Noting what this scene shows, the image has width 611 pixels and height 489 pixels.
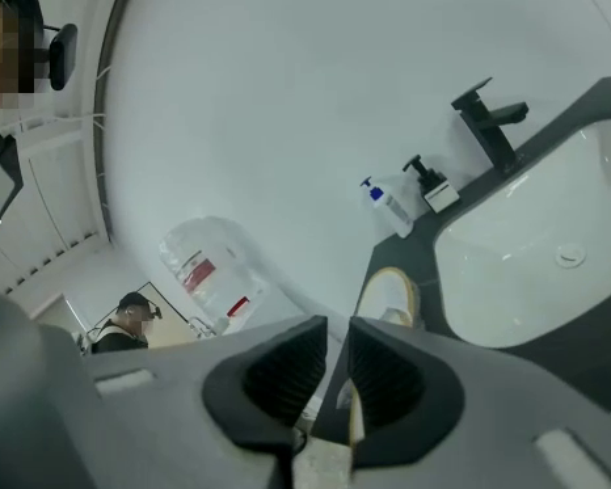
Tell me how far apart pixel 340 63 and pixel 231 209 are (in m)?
0.641

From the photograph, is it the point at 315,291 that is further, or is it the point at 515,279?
the point at 315,291

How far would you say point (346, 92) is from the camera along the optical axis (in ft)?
1.254

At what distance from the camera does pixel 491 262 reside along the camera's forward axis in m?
0.245

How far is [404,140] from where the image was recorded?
1.267 ft

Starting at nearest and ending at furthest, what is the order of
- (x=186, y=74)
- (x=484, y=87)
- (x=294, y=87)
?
(x=484, y=87), (x=294, y=87), (x=186, y=74)

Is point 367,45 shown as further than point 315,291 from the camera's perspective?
No

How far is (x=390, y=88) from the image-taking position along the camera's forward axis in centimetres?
33.4

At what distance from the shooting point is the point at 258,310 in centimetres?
79.8

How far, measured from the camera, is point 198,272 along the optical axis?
77.0 centimetres

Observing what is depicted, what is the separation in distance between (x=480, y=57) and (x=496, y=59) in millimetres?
39

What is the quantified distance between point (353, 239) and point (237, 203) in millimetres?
460

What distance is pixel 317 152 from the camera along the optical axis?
0.502 metres

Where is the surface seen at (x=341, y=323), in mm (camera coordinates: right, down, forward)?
(151, 352, 853)

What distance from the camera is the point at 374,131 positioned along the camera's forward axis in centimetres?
40.7

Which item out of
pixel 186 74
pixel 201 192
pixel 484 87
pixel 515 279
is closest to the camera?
pixel 515 279

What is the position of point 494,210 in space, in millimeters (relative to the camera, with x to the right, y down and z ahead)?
(351, -54, 265)

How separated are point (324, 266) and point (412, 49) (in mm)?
692

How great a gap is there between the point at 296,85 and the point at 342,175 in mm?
273

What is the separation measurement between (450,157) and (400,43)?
0.955 ft

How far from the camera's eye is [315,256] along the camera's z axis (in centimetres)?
70.9

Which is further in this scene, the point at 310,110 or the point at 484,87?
the point at 310,110

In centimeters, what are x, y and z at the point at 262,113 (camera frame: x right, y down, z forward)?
(-13.8, -37.8, 50.9)
